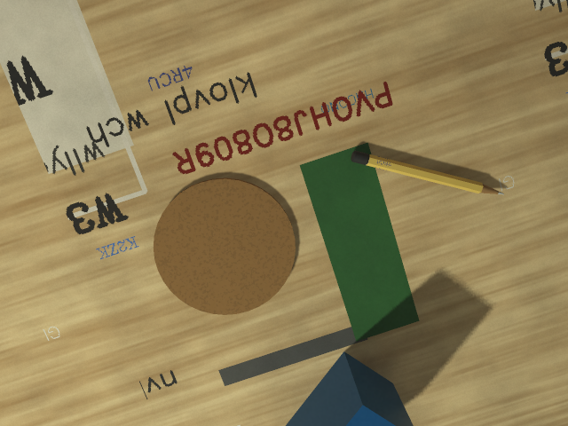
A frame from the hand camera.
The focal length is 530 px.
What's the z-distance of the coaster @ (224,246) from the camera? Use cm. 36.4cm
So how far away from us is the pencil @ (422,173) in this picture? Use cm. 35.7cm
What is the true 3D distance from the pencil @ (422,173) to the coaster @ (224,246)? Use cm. 14.2cm
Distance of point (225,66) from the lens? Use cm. 34.2cm
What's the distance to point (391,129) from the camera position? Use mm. 356mm
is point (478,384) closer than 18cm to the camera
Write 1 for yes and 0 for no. 0
